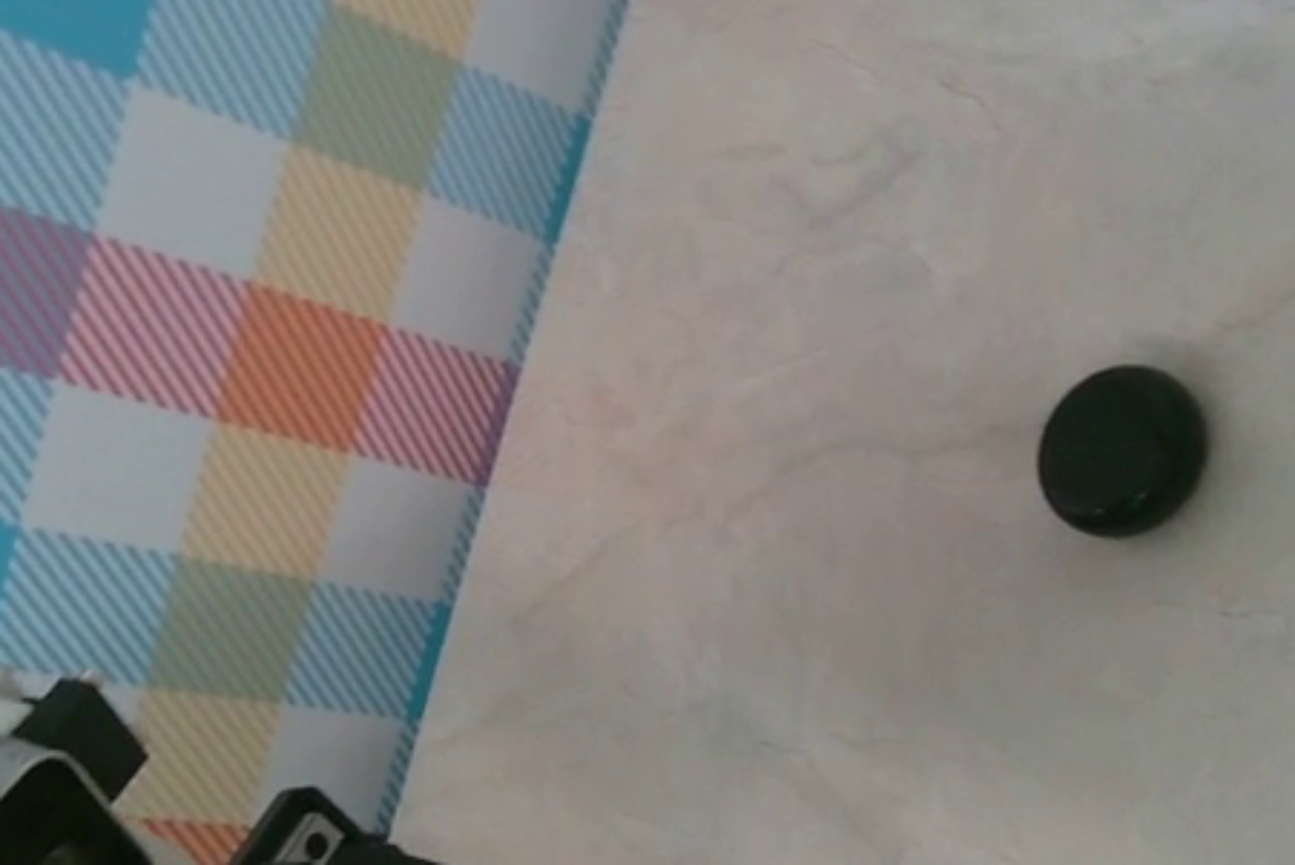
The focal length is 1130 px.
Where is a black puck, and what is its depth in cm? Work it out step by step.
Pixel: (1124, 443)
Edge pixels: (1124, 366), (1124, 535)
Size in pixels = 535 − 366 = 169 px
True size ≈ 4.8 cm
Depth = focal length × true size ÷ size in pixels = 1130 × 4.8 ÷ 169 = 32.1 cm
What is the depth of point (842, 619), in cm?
41.8
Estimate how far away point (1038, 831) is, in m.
0.329
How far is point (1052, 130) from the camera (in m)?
0.381
